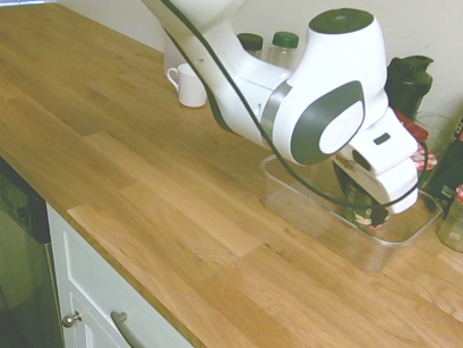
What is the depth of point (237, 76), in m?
0.531
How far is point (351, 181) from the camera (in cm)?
72.1
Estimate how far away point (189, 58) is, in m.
0.501
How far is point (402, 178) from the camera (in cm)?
54.9
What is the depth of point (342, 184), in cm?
72.5
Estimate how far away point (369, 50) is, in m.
0.470
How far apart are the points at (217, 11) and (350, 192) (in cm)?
47.8
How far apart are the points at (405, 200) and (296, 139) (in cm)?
19.8
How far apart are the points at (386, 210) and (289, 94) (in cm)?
29.4
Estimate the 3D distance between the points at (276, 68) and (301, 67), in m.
0.048
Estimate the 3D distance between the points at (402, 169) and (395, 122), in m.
0.058
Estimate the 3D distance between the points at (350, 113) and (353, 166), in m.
0.160
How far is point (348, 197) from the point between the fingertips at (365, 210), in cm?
3.4
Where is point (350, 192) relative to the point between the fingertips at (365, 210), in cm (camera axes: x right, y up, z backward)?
-2.1, 3.0, -0.8
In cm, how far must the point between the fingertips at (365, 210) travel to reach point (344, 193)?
4.2
